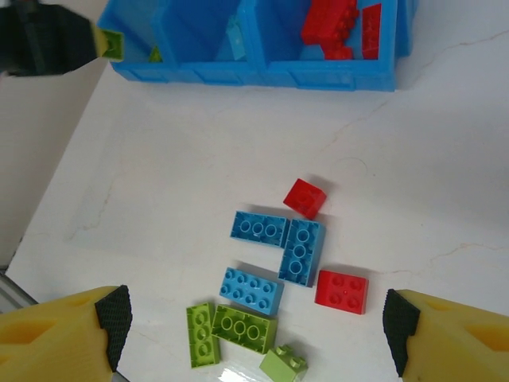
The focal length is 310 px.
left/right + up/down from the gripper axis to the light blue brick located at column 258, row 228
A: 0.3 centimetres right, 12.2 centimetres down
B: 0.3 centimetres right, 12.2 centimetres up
A
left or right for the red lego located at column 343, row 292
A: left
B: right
B
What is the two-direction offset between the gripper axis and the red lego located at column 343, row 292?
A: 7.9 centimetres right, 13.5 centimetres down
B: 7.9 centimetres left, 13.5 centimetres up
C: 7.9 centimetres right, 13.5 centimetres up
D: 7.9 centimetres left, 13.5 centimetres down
A
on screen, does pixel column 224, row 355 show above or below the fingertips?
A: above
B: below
B
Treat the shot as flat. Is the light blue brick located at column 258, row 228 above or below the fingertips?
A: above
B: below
A
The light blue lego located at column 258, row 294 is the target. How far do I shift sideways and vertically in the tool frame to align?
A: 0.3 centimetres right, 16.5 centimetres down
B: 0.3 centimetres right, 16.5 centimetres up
A
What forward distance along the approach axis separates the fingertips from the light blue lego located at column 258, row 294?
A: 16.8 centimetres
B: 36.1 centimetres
A
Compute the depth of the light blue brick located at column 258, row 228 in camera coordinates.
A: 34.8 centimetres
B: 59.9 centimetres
A
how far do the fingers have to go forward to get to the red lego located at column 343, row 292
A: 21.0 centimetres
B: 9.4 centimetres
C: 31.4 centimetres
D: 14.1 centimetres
D
